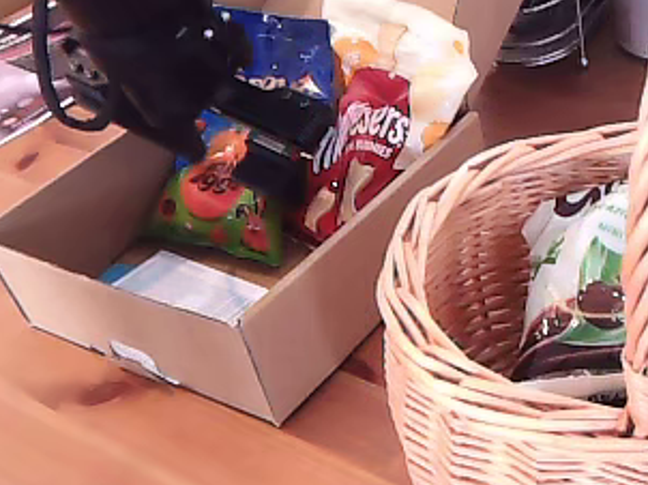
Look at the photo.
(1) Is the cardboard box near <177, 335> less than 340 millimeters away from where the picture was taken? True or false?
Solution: False
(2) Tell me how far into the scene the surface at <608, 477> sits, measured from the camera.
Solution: ~28.1 centimeters
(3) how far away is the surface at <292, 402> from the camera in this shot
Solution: ~48.0 centimeters
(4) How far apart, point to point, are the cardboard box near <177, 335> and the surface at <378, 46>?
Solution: ~20.6 centimeters
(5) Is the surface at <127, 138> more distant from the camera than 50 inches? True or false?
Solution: False
